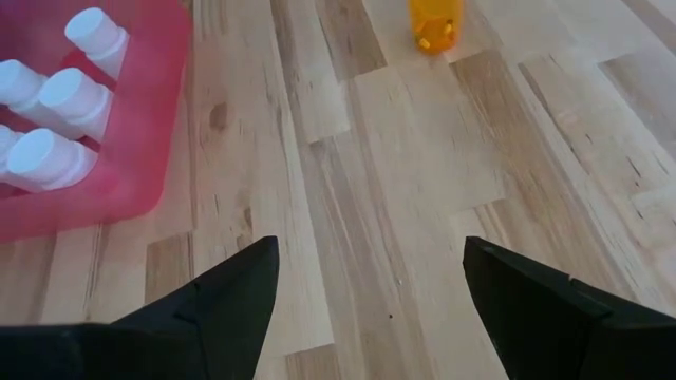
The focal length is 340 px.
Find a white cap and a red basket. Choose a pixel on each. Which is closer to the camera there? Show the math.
White cap: pixel (22, 80), depth ≈ 27.6 cm
Red basket: pixel (118, 193), depth ≈ 24.4 cm
Comparison: 24.4 < 27.6
Closer to the camera: red basket
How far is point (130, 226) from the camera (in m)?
0.275
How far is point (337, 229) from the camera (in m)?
0.233
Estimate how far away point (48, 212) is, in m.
0.250
